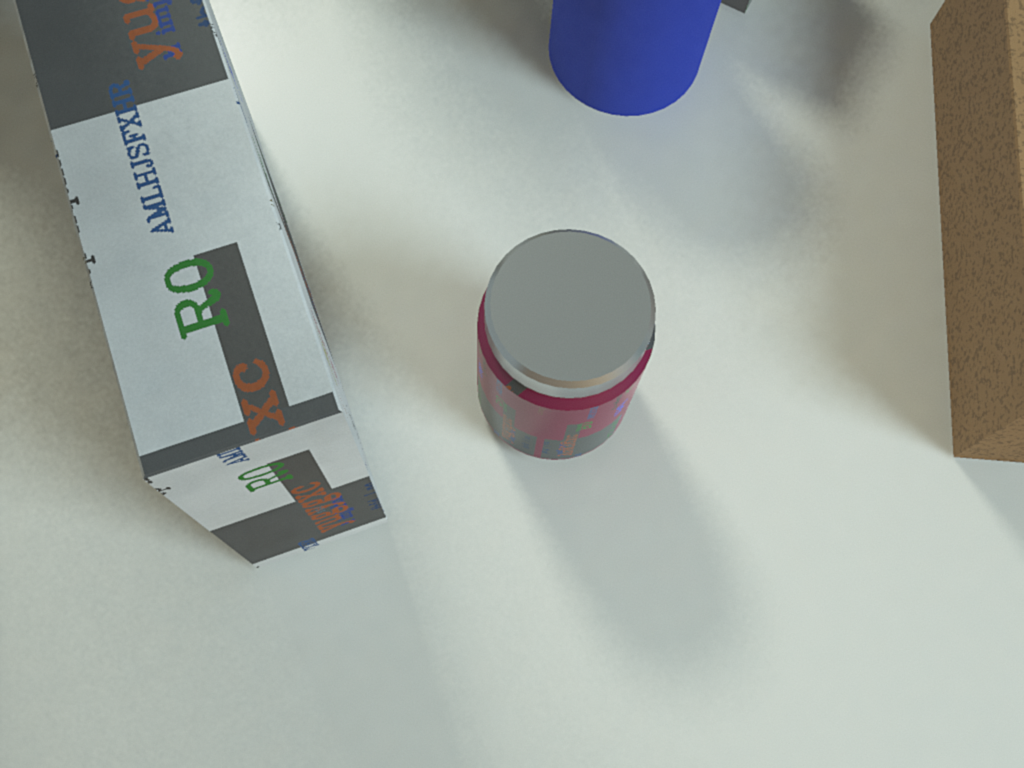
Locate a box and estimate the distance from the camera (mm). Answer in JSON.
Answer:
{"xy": [197, 276], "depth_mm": 314}

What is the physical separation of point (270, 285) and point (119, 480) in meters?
0.19

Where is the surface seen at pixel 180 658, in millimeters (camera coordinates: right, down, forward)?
(-133, 110, 437)

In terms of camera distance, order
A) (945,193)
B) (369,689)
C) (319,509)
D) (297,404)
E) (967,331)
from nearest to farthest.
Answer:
(297,404) < (319,509) < (369,689) < (967,331) < (945,193)

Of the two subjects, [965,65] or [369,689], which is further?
[965,65]

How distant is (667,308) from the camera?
19.31 inches

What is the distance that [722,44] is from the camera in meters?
0.54

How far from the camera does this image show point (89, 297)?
48.4 cm

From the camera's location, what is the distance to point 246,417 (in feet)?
0.99

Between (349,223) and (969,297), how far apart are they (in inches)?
10.88

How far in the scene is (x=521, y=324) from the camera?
1.249 ft

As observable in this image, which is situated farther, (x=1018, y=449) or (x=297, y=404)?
(x=1018, y=449)

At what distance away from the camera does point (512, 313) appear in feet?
1.25

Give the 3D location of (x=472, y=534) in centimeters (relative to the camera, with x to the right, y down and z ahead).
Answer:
(-1.7, 6.3, 45.6)

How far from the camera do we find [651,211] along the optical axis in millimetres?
506

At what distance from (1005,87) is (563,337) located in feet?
0.74

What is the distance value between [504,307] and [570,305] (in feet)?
0.08

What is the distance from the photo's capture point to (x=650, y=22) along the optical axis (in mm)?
453
